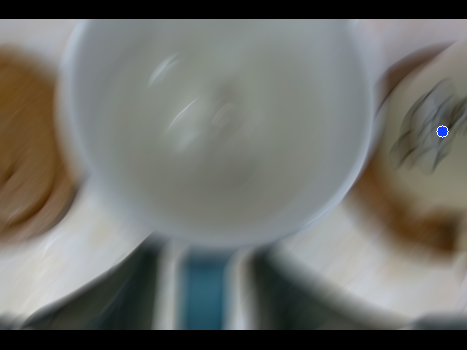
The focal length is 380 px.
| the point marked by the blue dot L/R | right |
